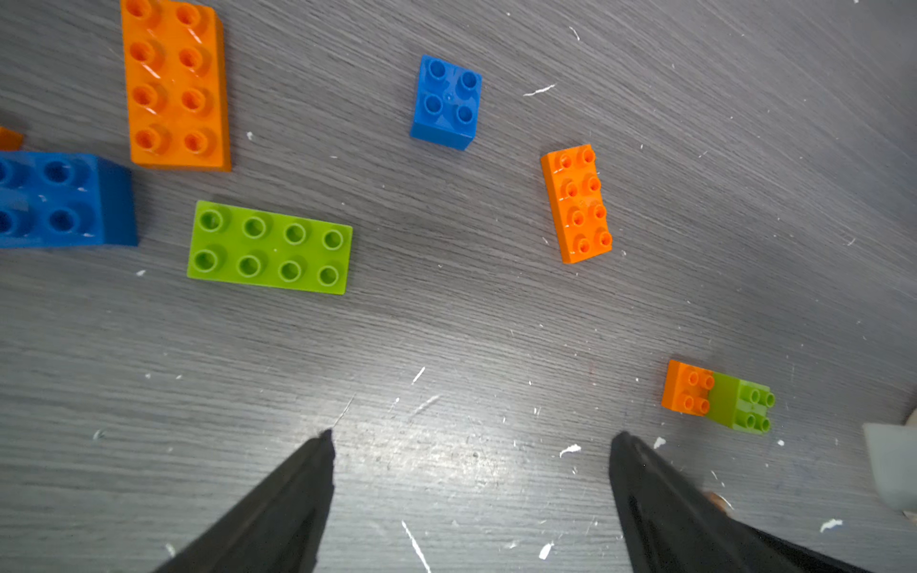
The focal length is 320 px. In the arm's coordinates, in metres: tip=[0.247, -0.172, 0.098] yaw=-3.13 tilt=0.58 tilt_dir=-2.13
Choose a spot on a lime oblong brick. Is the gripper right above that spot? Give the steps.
Lime oblong brick: pixel (270, 246)
Where the gripper would land: (414, 377)
Gap right in the image ≈ -0.067 m
Gap up in the image ≈ 0.064 m
Image right, in the arm's axes = (cos(yaw), sin(yaw)) = (cos(-3.13), sin(-3.13)) = (-1.000, -0.012)
Image up, in the arm's axes = (-sin(yaw), cos(yaw)) = (0.012, -1.000)
Move = gap right × image right + gap up × image up = -0.067 × (-1.000, -0.012) + 0.064 × (0.012, -1.000) = (0.068, -0.063) m
Target = tip + move = (0.247, -0.172) + (0.068, -0.063) = (0.315, -0.235) m
Length of the move = √(0.068² + (-0.063)²) = 0.093 m
Lined up (within 0.02 m)? 0.093 ≥ 0.02, so no
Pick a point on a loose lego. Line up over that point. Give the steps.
Loose lego: pixel (316, 258)
Where the gripper would land: (414, 377)
Gap right in the image ≈ -0.047 m
Gap up in the image ≈ 0.060 m
Image right, in the arm's axes = (cos(yaw), sin(yaw)) = (cos(-3.13), sin(-3.13)) = (-1.000, -0.012)
Image up, in the arm's axes = (-sin(yaw), cos(yaw)) = (0.012, -1.000)
Move = gap right × image right + gap up × image up = -0.047 × (-1.000, -0.012) + 0.060 × (0.012, -1.000) = (0.048, -0.059) m
Target = tip + move = (0.247, -0.172) + (0.048, -0.059) = (0.295, -0.231) m
Length of the move = √(0.048² + (-0.059)²) = 0.076 m
Lined up to begin with (within 0.02 m)? 0.076 ≥ 0.02, so no
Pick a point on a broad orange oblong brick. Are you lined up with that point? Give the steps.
Broad orange oblong brick: pixel (176, 85)
Where the gripper would land: (414, 377)
Gap right in the image ≈ -0.102 m
Gap up in the image ≈ 0.125 m
Image right, in the arm's axes = (cos(yaw), sin(yaw)) = (cos(-3.13), sin(-3.13)) = (-1.000, -0.012)
Image up, in the arm's axes = (-sin(yaw), cos(yaw)) = (0.012, -1.000)
Move = gap right × image right + gap up × image up = -0.102 × (-1.000, -0.012) + 0.125 × (0.012, -1.000) = (0.103, -0.124) m
Target = tip + move = (0.247, -0.172) + (0.103, -0.124) = (0.350, -0.296) m
Length of the move = √(0.103² + (-0.124)²) = 0.161 m
Lined up (within 0.02 m)? 0.161 ≥ 0.02, so no
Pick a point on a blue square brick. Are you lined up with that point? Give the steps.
Blue square brick: pixel (447, 101)
Where the gripper would land: (414, 377)
Gap right in the image ≈ 0.013 m
Gap up in the image ≈ 0.132 m
Image right, in the arm's axes = (cos(yaw), sin(yaw)) = (cos(-3.13), sin(-3.13)) = (-1.000, -0.012)
Image up, in the arm's axes = (-sin(yaw), cos(yaw)) = (0.012, -1.000)
Move = gap right × image right + gap up × image up = 0.013 × (-1.000, -0.012) + 0.132 × (0.012, -1.000) = (-0.011, -0.132) m
Target = tip + move = (0.247, -0.172) + (-0.011, -0.132) = (0.236, -0.304) m
Length of the move = √((-0.011)² + (-0.132)²) = 0.132 m
Lined up (within 0.02 m)? 0.132 ≥ 0.02, so no
